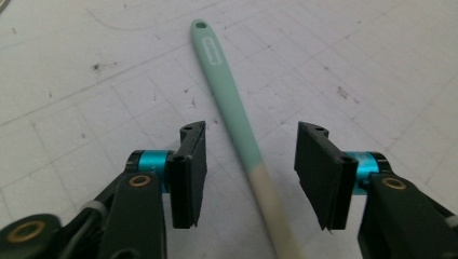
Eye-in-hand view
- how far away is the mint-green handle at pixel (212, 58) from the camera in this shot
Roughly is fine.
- 6 in
